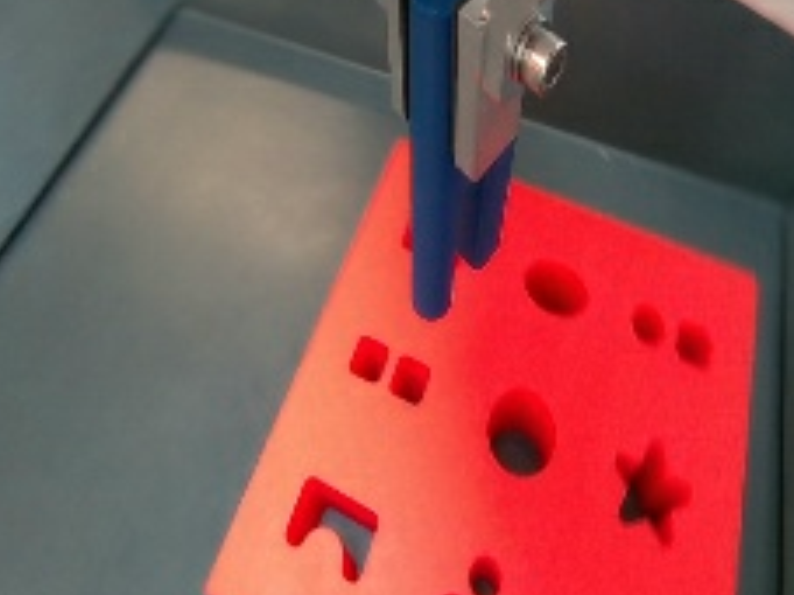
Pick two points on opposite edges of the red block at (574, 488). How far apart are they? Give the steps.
Actual size ≈ 22.9 cm
Edge pixels: (295, 379), (735, 551)
Apparent size = √((735 − 295)² + (551 − 379)²) = 472 px
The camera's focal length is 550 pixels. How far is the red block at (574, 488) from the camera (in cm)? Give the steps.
Depth = focal length × actual size / apparent size = 550 × 22.9 / 472 = 26.7 cm
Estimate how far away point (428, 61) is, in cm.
12.3
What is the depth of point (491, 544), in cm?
26.1
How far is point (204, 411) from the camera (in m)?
0.347
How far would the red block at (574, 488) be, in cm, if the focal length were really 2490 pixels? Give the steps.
Depth = focal length × actual size / apparent size = 2490 × 22.9 / 472 = 120.8 cm
